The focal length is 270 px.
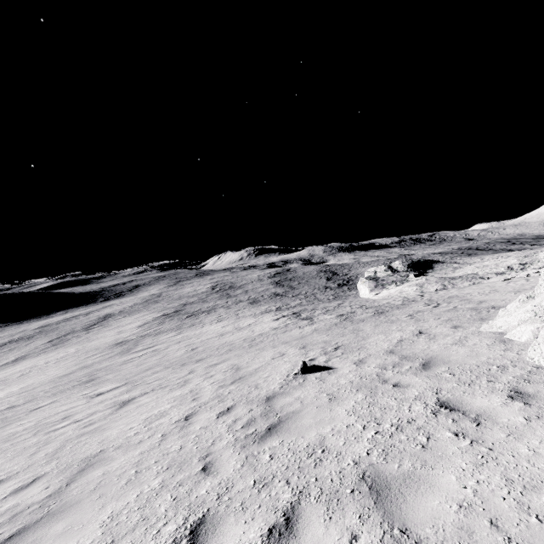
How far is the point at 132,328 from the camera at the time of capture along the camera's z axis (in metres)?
48.1

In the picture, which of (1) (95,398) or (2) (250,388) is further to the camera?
(1) (95,398)

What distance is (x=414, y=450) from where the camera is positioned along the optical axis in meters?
3.66

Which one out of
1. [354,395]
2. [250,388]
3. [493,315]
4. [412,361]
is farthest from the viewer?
[493,315]

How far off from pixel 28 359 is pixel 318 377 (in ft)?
172

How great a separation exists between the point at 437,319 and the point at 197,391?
10.1 meters

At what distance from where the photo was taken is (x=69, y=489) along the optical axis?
4977 millimetres

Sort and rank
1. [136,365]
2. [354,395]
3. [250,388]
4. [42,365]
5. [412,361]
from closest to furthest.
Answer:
[354,395] → [412,361] → [250,388] → [136,365] → [42,365]

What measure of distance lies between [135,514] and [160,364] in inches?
528

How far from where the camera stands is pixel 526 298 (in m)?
8.38

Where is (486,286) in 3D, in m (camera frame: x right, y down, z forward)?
(16.11, 1.12, 20.42)

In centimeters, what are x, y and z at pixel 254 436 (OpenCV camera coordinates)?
(-34, 317, 523)

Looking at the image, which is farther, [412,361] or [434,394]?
[412,361]

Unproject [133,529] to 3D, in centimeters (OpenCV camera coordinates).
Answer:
(-181, 335, 354)

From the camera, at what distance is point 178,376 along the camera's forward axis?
39.3 feet

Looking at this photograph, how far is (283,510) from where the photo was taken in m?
3.22

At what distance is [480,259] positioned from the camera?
2506 inches

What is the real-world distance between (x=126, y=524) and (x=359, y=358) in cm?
691

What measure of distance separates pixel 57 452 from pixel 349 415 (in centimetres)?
729

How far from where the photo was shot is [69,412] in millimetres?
10234

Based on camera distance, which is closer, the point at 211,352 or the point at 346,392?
the point at 346,392

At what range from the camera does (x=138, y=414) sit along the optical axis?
827 centimetres

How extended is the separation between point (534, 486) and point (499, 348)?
487cm
